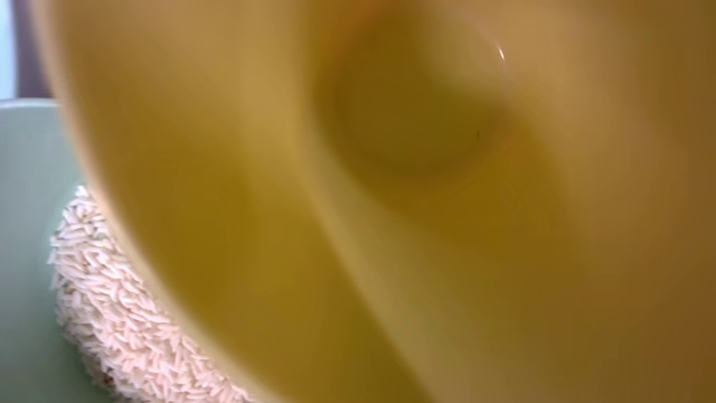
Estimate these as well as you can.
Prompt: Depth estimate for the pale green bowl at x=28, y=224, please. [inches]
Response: 4.5 in

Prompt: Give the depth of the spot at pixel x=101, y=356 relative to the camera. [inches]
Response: 5.1 in

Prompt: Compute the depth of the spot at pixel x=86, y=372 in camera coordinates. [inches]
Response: 5.2 in

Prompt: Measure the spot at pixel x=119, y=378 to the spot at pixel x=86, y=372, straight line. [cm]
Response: 1.3 cm

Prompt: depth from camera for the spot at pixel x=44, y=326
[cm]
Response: 12.6 cm

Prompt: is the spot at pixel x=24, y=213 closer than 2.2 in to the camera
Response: nope

